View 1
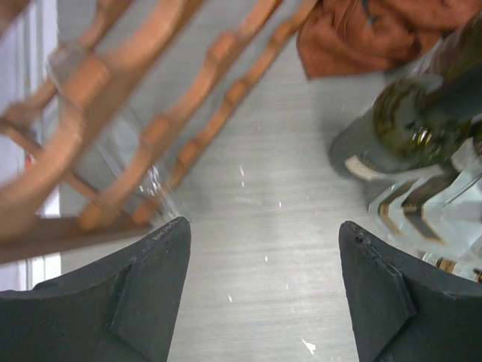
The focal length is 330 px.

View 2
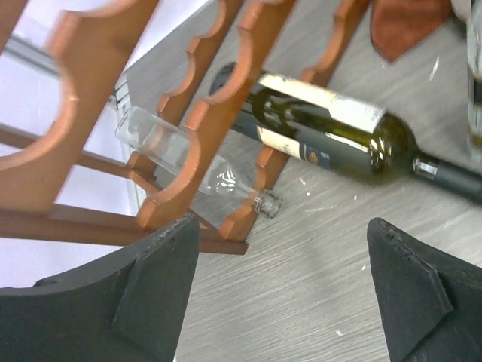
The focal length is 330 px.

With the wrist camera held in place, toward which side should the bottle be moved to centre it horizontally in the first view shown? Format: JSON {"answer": "left"}
